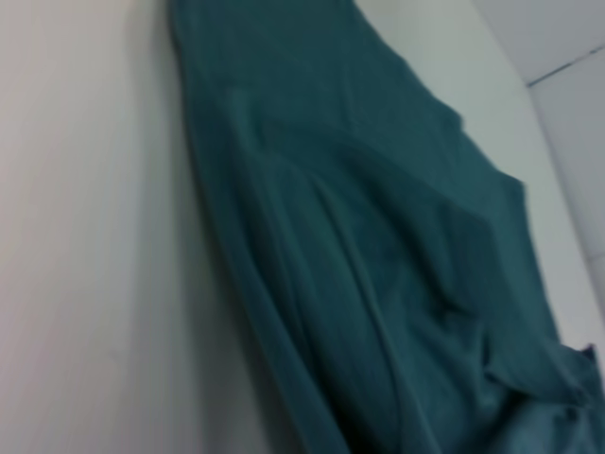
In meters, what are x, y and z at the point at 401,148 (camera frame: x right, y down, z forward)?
(0.081, -0.064, 0.444)

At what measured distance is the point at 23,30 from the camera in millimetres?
200

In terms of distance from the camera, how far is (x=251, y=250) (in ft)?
0.798

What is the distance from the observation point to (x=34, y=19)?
0.207 m

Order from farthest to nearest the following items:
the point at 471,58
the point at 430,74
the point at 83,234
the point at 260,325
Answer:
the point at 471,58 → the point at 430,74 → the point at 260,325 → the point at 83,234

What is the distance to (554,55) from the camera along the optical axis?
1.079m

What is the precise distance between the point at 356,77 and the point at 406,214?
11.8 centimetres

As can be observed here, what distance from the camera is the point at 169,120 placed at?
0.804 ft

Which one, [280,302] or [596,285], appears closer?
[280,302]

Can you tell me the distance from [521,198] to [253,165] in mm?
494

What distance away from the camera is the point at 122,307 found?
190 millimetres

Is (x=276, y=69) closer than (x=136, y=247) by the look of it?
No

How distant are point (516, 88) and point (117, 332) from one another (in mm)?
991

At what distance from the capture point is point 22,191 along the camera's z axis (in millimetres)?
177

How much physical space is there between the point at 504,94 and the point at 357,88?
22.69 inches

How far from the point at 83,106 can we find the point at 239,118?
8.3 cm

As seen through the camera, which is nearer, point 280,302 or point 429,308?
point 280,302

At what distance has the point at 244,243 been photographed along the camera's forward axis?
0.238 m

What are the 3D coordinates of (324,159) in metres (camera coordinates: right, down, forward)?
(0.017, -0.042, 0.340)

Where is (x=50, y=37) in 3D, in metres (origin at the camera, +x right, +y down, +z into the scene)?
(-0.088, -0.070, 0.209)

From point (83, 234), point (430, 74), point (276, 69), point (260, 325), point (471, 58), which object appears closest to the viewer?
point (83, 234)

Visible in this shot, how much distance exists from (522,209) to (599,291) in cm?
35.9

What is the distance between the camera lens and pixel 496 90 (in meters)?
0.870
